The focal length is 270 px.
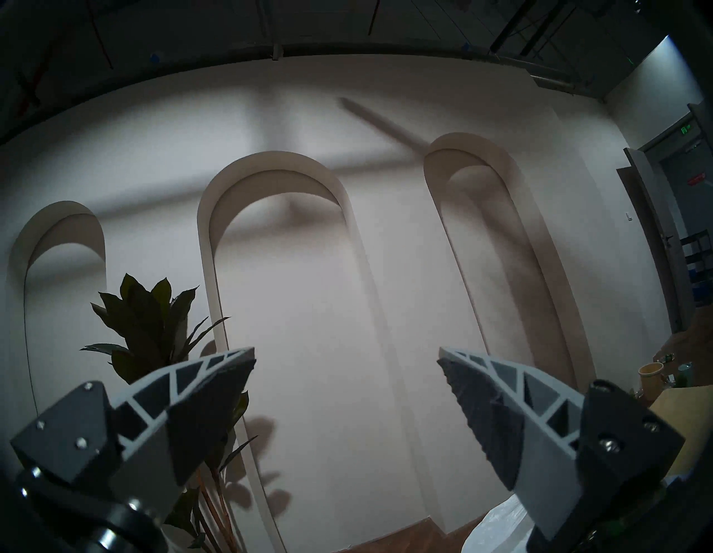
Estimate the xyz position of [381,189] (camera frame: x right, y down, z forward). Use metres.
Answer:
(0.169, -0.487, 1.531)

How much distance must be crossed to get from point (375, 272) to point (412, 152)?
83.2 centimetres

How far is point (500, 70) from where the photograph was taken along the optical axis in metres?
2.112

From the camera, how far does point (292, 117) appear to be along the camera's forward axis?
61.10 inches

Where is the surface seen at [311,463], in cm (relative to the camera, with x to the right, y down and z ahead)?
(-20.5, 96.3, 129.6)

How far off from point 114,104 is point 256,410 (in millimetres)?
2099

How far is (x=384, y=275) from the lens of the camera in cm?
140.6

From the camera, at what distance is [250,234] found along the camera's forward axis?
152.4 centimetres

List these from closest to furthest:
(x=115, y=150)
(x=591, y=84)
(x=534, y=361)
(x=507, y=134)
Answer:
1. (x=115, y=150)
2. (x=534, y=361)
3. (x=507, y=134)
4. (x=591, y=84)

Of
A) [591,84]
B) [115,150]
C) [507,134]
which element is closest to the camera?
[115,150]

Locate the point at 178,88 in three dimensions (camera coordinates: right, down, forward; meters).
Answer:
(-1.102, -1.190, 1.483)

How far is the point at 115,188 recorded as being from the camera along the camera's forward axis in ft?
4.134

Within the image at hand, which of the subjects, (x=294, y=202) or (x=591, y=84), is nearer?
(x=294, y=202)

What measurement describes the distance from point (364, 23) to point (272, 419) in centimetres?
400.5

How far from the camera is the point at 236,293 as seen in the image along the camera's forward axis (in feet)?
4.705

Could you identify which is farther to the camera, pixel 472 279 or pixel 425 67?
pixel 425 67

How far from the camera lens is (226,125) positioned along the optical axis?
4.808ft

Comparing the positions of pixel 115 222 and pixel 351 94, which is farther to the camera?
pixel 351 94

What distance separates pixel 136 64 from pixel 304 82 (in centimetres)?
121.3

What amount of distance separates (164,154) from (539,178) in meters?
2.458

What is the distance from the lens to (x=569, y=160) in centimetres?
195.9

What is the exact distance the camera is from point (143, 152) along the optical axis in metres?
1.338

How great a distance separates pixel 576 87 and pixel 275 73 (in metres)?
3.612
